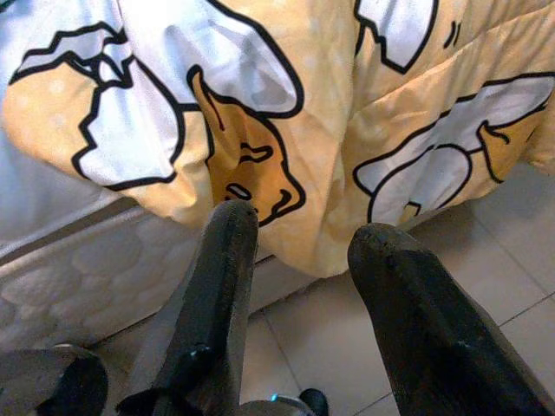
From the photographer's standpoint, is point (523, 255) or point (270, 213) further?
point (523, 255)

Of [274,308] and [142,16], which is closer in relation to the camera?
[142,16]

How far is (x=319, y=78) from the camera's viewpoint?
0.873 ft

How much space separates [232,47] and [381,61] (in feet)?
0.493

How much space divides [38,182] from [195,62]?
168 mm

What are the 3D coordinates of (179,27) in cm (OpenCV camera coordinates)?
(-6.9, -12.6, 25.0)

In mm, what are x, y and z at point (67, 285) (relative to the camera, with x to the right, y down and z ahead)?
(-223, 88, 370)

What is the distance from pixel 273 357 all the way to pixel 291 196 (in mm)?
523

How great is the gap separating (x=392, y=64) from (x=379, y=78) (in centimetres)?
1.6

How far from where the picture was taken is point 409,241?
0.085 meters

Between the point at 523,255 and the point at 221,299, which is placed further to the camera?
the point at 523,255

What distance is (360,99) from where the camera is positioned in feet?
1.117

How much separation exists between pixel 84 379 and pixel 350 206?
1.293 feet

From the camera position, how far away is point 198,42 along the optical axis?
0.249m

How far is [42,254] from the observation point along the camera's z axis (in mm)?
327

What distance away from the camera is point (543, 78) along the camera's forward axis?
0.400 m

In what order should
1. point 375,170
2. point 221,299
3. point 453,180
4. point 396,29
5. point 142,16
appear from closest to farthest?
point 221,299
point 142,16
point 396,29
point 375,170
point 453,180

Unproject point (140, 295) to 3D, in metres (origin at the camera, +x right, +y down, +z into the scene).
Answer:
(-0.176, 0.119, 0.451)

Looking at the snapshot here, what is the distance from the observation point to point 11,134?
0.269m

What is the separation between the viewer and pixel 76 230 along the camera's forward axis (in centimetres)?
32.7

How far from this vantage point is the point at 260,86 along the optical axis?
262 millimetres

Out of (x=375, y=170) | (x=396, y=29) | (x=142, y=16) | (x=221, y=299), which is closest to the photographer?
(x=221, y=299)

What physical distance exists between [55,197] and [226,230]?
10.98 inches
